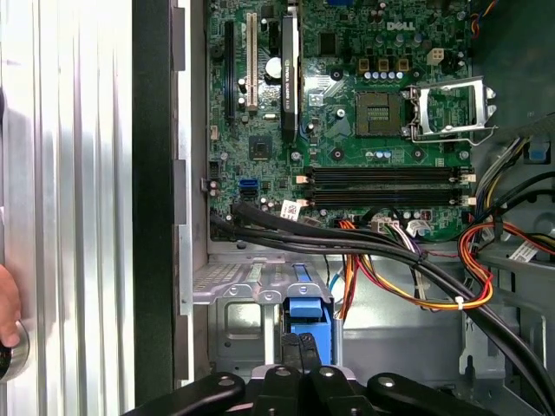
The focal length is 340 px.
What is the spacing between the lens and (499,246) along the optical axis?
296 mm

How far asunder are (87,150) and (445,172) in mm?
346

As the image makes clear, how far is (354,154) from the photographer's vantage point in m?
0.32

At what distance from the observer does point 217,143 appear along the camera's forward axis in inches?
12.57

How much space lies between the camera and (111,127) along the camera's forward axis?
34.0cm

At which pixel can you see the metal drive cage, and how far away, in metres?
[236, 316], 0.333 metres

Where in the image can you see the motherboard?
(364, 113)

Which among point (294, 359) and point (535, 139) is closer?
point (294, 359)

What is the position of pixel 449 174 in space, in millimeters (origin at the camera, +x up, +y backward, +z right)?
(34, -313, 158)

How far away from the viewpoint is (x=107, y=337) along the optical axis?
33.8cm

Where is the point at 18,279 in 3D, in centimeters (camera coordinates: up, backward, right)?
(-6.7, -33.8, -25.9)

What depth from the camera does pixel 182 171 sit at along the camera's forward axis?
0.17 metres

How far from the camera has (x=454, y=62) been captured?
318 millimetres

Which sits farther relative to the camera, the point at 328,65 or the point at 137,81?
the point at 328,65

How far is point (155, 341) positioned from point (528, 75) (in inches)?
12.17

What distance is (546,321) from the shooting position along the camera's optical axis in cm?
23.1

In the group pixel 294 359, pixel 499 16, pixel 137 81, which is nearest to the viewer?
pixel 294 359

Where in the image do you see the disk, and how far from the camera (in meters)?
(310, 315), 0.172 meters

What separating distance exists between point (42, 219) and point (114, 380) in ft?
0.58

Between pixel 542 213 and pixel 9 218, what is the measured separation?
1.719ft
